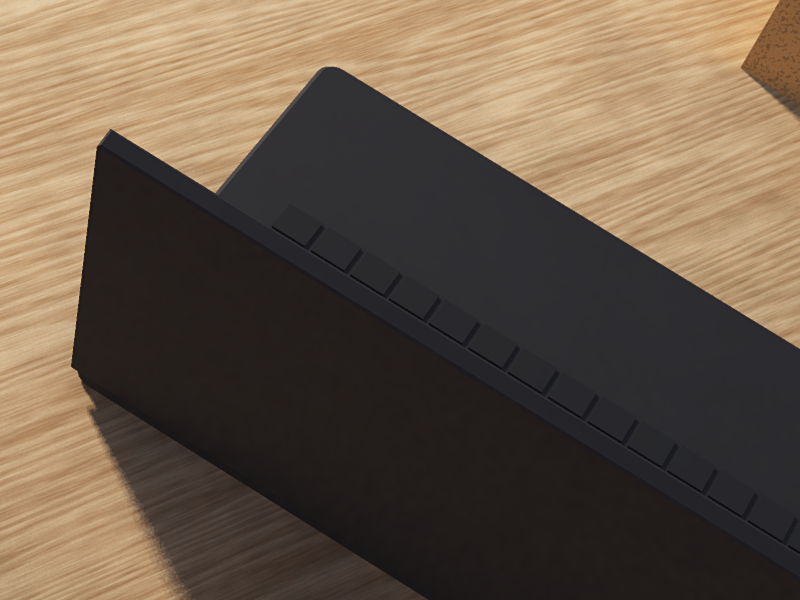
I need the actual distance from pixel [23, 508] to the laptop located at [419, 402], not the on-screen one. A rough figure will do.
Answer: About 8 inches apart.
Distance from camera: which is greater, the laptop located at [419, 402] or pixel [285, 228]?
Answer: Pixel [285, 228] is more distant.
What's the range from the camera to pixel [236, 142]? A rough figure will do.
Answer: About 47 inches from the camera.
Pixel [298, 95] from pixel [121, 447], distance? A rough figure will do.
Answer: I'd say 8 inches.
